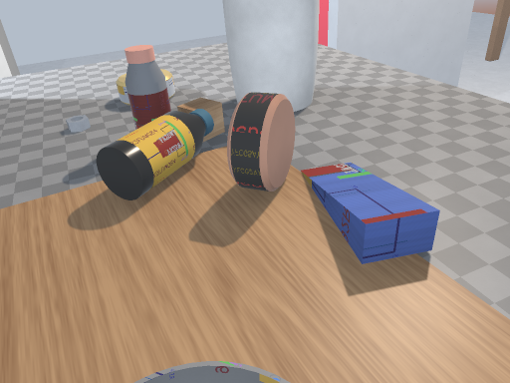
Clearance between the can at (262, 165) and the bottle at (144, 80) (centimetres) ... 12
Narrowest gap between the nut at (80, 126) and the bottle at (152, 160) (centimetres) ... 16
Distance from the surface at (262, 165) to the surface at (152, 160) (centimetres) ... 10
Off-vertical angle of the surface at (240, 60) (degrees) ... 3
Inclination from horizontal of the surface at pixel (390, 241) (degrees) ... 90
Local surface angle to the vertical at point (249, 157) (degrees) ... 8
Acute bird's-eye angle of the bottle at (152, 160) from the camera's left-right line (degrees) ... 62
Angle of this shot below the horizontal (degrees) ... 31
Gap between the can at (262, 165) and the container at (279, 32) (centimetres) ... 14
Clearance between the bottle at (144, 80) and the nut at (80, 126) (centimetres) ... 10
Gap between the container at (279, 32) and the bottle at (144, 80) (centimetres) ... 11
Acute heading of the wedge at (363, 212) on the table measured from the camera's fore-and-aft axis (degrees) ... 10
